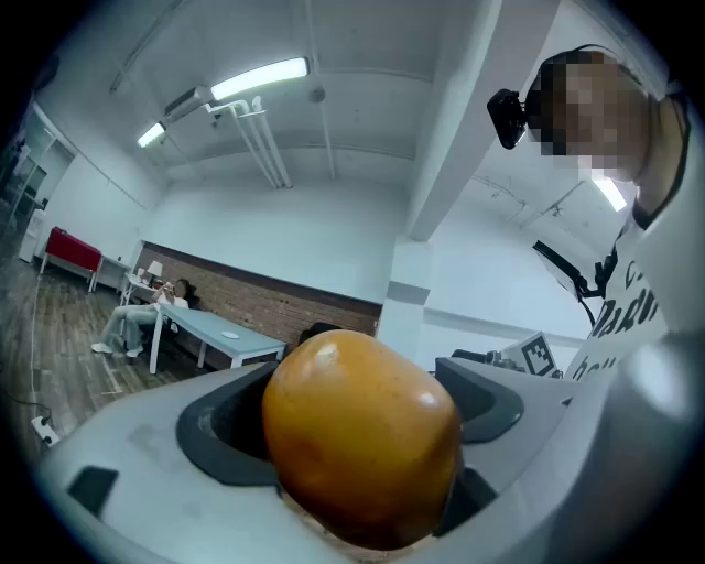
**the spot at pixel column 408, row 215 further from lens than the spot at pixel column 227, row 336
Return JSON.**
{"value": true}

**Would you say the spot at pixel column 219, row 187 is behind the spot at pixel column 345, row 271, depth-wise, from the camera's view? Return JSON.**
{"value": true}

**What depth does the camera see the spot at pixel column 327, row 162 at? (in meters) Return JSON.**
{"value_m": 1.99}

